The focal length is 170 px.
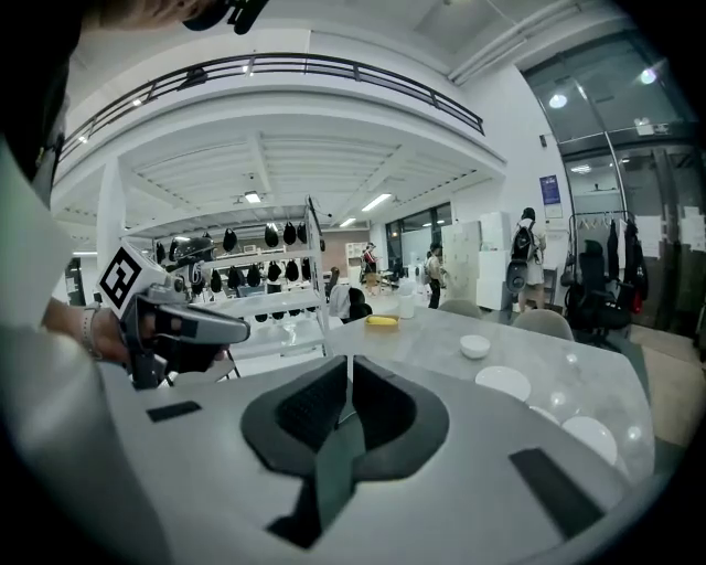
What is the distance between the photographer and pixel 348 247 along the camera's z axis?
4.860 meters

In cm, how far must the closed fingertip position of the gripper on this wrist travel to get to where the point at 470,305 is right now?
94.7

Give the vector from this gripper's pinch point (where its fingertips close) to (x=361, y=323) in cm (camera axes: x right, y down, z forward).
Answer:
(5.2, 20.4, 75.5)

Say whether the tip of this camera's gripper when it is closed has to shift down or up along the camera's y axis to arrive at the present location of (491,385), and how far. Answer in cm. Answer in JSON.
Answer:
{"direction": "down", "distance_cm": 23.5}

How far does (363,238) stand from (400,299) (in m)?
4.566

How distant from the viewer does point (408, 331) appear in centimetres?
71.9

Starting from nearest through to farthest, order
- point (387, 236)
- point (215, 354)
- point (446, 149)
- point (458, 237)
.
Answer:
point (215, 354), point (446, 149), point (458, 237), point (387, 236)

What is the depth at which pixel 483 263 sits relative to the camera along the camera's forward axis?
8.329 ft

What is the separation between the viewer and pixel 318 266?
1352 millimetres

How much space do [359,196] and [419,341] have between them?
3.866m

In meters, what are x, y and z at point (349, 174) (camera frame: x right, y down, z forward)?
(-0.067, -1.907, 2.871)

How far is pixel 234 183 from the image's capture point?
2377 millimetres

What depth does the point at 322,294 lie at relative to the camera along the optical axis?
138.6cm

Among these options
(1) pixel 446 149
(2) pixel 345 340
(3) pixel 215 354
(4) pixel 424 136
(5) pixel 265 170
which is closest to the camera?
(3) pixel 215 354

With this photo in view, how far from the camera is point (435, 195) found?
12.622 feet

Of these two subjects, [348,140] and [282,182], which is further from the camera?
[282,182]

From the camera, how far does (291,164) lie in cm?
226.6

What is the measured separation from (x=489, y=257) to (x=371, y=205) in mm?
2820

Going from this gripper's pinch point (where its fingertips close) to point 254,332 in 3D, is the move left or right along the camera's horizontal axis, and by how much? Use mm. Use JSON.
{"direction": "left", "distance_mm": 1046}

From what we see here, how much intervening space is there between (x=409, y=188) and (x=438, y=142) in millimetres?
2299

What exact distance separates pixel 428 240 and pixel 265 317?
451.8 cm

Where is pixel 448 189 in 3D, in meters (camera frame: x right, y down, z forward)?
(2.290, -2.067, 3.401)

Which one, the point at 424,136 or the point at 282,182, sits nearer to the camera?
the point at 424,136

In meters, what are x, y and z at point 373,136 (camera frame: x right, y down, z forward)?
(0.229, -1.543, 1.519)

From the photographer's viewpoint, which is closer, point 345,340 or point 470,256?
point 345,340

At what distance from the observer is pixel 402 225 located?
4917 mm

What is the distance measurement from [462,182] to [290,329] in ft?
13.978
